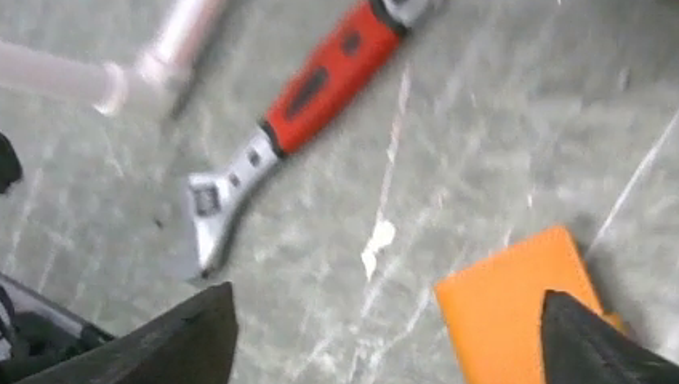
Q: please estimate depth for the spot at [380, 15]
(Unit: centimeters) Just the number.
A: 36.7
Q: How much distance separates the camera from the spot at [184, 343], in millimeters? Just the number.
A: 121
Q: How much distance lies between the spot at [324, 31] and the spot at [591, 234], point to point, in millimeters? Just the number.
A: 199
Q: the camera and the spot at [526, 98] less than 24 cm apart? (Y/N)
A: N
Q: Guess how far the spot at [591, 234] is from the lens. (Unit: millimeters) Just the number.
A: 299
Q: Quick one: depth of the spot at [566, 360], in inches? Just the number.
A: 4.7
